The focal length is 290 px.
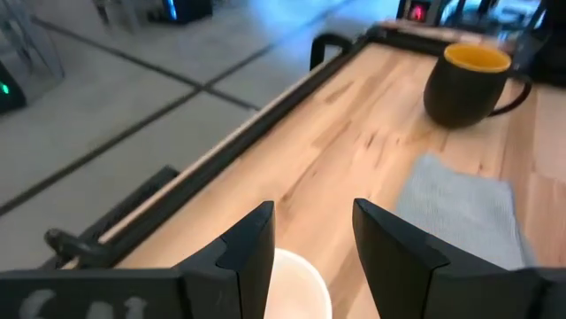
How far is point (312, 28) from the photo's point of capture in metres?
2.682

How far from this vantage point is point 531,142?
17.32 inches

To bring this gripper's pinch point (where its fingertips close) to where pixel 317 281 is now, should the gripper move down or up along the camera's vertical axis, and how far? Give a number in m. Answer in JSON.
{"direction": "down", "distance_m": 0.099}

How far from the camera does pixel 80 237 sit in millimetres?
299

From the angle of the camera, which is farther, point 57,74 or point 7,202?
point 57,74

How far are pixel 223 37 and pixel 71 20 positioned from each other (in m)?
1.582

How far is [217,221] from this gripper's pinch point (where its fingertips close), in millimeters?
255

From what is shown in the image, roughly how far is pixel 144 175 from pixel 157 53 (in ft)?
4.453

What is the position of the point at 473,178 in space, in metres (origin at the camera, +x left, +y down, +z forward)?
(-0.248, 0.022, 0.376)

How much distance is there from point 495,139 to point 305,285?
382 millimetres

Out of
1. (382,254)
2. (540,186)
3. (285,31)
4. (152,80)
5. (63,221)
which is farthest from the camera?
(285,31)

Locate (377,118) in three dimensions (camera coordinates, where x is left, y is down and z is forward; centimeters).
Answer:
(-15.5, -7.4, 48.5)

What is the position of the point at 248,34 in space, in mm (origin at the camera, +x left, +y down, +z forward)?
(335, -1160, 2589)

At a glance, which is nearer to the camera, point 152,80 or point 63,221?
point 63,221

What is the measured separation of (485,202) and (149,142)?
1584mm

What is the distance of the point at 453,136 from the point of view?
0.449m

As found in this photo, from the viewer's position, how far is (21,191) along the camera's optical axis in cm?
132.6

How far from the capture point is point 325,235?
0.329 meters

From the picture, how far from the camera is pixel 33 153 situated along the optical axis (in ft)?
4.921

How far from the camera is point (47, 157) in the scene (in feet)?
4.849

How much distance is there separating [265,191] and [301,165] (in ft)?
0.224

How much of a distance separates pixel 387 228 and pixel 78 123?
6.679ft

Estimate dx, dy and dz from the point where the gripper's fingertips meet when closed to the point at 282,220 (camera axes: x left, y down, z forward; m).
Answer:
(0.014, 0.050, 0.234)

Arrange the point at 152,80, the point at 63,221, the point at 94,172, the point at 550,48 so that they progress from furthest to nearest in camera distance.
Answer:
the point at 152,80 → the point at 94,172 → the point at 63,221 → the point at 550,48

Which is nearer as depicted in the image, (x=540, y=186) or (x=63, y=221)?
(x=540, y=186)

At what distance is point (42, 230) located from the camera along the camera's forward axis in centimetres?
118.9

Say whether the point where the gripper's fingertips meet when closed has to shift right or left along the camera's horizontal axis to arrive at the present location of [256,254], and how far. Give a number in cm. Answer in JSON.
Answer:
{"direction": "left", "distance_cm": 1.7}
